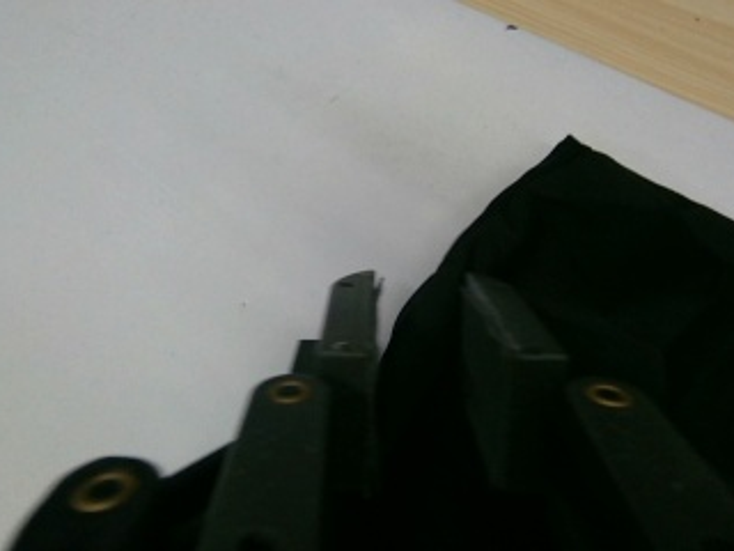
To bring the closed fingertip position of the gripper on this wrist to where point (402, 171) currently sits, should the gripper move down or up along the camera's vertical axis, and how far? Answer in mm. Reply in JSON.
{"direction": "up", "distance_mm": 36}

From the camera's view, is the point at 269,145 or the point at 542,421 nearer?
the point at 542,421

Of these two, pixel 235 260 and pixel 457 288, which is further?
pixel 235 260

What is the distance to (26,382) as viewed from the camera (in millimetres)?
121

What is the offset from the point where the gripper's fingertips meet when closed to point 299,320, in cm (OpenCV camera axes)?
(-2.6, 0.5, 1.1)

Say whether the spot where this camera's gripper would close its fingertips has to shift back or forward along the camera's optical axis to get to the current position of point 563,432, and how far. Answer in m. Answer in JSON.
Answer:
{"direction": "back", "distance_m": 0.050}

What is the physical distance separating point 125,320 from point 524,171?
11.2 cm

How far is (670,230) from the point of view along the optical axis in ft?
0.335

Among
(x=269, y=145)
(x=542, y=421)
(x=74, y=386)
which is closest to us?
(x=542, y=421)

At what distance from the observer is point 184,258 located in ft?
0.441

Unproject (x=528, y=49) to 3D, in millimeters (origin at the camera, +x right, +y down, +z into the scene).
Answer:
(53, -74, 162)

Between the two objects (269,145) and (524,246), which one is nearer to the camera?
(524,246)

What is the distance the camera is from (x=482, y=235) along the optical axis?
114mm

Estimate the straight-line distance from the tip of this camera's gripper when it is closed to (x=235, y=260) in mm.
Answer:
50

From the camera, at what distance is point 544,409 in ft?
0.220

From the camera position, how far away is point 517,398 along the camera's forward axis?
68mm

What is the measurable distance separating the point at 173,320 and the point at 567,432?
0.098 m

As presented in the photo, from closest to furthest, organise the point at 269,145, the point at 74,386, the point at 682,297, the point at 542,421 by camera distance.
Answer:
the point at 542,421 → the point at 682,297 → the point at 74,386 → the point at 269,145

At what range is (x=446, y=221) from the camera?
0.132m

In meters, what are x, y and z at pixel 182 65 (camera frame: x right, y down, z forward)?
(-0.064, -0.073, 0.172)

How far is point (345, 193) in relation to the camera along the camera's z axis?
0.461 ft

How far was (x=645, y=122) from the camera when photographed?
14.5 cm

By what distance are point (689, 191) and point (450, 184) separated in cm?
6.3

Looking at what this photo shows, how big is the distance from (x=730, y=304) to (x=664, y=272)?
0.013m

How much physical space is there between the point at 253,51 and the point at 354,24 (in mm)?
37

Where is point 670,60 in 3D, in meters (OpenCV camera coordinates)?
(0.113, -0.080, 0.184)

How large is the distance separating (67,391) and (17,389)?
0.52 inches
